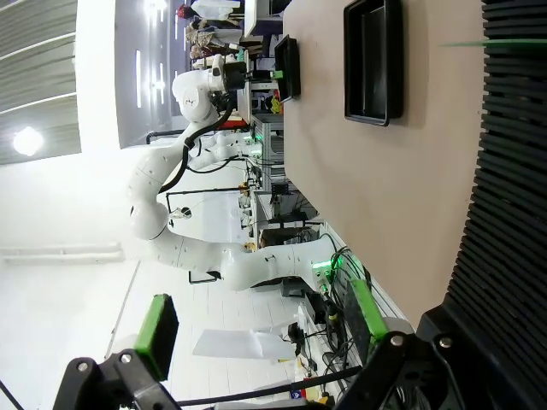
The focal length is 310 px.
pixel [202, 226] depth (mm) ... 2826
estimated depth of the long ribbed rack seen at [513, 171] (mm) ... 185
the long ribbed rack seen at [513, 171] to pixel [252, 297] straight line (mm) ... 3721
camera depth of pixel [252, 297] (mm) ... 3713
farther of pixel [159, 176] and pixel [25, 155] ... pixel [25, 155]
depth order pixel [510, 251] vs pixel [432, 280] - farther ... pixel [432, 280]
